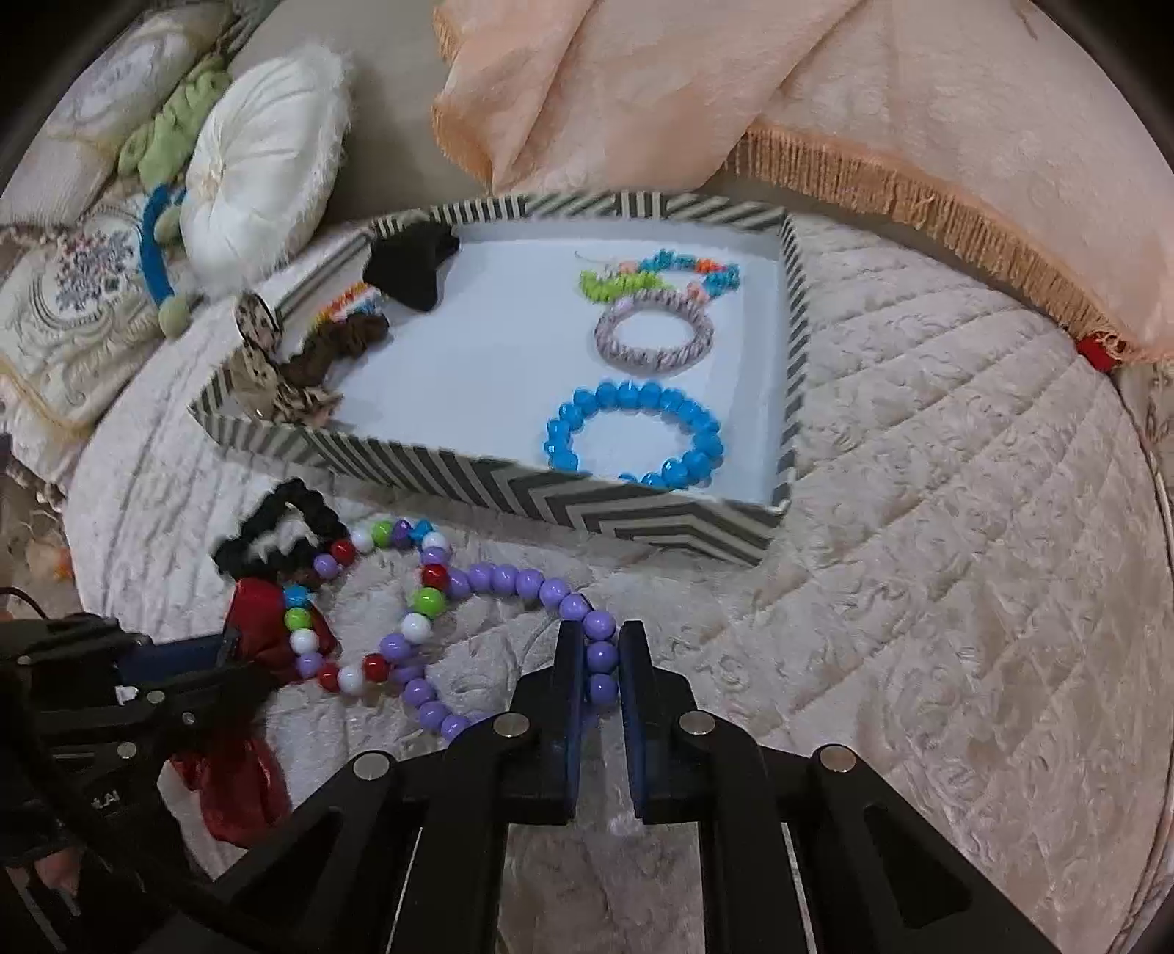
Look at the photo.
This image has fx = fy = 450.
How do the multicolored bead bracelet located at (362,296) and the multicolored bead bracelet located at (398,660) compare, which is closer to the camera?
The multicolored bead bracelet located at (398,660)
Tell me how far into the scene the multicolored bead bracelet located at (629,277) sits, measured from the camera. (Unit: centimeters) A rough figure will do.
22 centimeters
